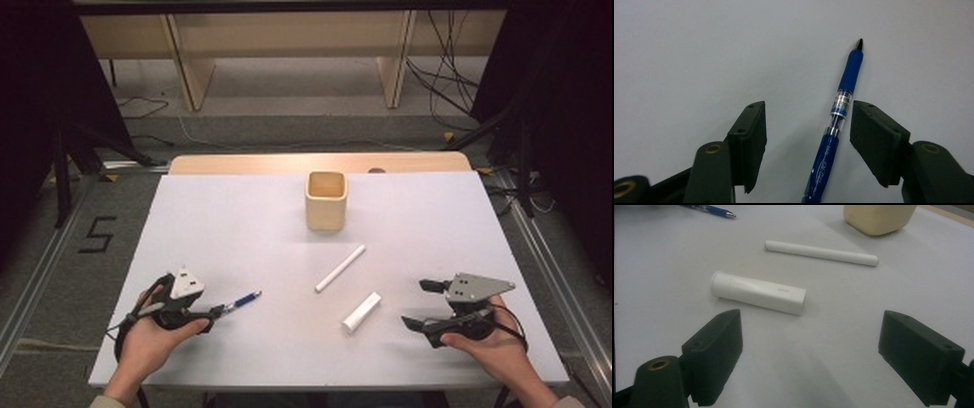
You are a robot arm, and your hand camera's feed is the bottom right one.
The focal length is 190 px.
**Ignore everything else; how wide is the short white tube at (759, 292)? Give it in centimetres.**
roughly 2.4 centimetres

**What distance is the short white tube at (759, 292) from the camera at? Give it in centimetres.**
I'd estimate 17.0 centimetres.

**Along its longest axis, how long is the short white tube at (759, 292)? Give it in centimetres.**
Approximately 8.9 centimetres.

